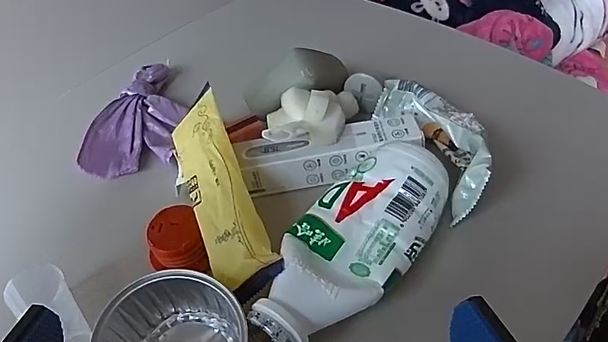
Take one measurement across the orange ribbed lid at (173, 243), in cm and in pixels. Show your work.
Real size ~ 3.3 cm
Opposite edges: (147, 249), (202, 237)
Apparent size = sqrt((202 - 147)**2 + (249 - 237)**2) = 56 px
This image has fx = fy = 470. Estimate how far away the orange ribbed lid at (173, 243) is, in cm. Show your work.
Distance = focal length * real size / apparent size = 470 * 3.3 / 56 = 27.7 cm
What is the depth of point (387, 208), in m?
0.244
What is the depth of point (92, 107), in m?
0.458
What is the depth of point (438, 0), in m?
0.533
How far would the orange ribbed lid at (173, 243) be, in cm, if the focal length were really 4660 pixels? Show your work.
Distance = focal length * real size / apparent size = 4660 * 3.3 / 56 = 274.6 cm
